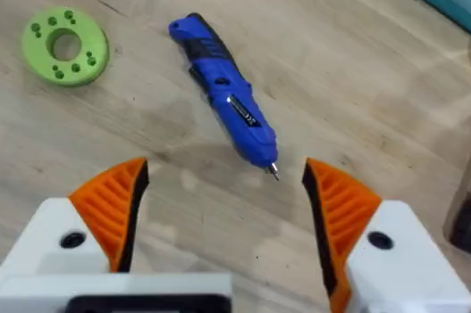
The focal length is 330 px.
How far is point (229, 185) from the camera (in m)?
0.433
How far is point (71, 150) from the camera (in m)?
0.397
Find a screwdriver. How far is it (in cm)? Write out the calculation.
Pixel: (215, 72)
Endpoints: (182, 18), (278, 172)
Apparent span = sqrt((278 - 182)**2 + (172 - 18)**2) = 181 px
Actual span ~ 22.5 cm
Depth = focal length * actual span / apparent span = 330 * 22.5 / 181 = 41.0 cm
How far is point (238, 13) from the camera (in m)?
0.435
